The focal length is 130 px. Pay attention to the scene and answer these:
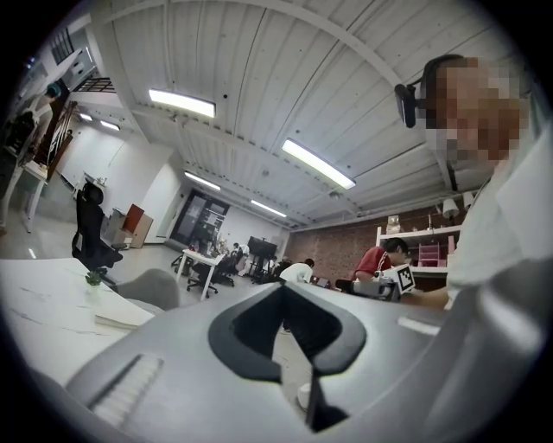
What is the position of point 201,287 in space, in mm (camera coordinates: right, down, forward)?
(-1638, 1458, 2341)

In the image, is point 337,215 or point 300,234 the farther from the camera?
point 300,234

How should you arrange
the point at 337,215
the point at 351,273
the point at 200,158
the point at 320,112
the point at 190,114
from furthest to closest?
the point at 337,215, the point at 200,158, the point at 351,273, the point at 190,114, the point at 320,112

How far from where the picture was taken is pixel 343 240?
310.1 cm

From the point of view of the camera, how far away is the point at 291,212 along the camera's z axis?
179.08 inches

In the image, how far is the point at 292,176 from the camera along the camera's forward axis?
8.049 feet

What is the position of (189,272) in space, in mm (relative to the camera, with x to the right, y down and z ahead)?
(-2148, 1300, 2646)

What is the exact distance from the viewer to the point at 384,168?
5.528 ft

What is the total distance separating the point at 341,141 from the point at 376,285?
1.967 m

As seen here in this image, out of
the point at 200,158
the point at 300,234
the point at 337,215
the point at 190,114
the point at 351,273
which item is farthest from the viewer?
the point at 300,234

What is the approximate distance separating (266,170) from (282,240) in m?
2.965

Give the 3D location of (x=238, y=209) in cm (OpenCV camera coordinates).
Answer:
(-149.7, -33.0, 462.0)

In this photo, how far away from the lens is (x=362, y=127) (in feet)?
4.201

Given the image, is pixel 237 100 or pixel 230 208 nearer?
pixel 237 100

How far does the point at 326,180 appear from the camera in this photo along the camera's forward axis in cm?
252.5

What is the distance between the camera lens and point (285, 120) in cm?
159.0

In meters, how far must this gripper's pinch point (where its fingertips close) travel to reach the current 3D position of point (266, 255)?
4.826

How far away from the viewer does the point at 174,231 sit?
150.61 inches

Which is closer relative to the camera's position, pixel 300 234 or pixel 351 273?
pixel 351 273

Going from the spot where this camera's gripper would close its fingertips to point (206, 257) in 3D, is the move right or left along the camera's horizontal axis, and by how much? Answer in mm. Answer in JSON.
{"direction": "left", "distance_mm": 1321}

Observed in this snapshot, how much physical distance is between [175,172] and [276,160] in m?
3.355

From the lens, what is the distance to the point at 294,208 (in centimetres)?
431.4

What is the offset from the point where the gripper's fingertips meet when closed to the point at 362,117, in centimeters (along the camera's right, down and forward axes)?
(98.1, -126.3, 105.0)

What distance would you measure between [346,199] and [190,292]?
3773mm

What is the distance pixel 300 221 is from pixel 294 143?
3503mm

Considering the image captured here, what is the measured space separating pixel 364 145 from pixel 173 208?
564.7 centimetres

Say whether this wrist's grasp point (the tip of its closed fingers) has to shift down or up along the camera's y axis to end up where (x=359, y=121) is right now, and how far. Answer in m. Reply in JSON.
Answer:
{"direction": "up", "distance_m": 1.247}
